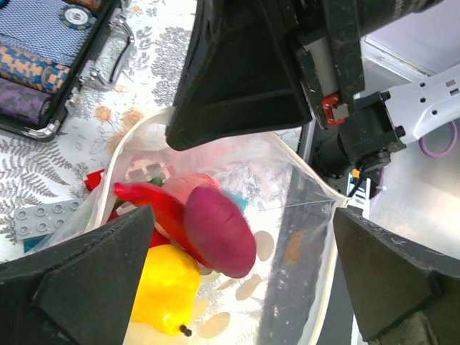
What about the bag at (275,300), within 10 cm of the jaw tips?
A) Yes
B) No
B
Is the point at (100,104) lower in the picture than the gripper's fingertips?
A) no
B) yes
A
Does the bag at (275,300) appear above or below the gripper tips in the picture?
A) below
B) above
A
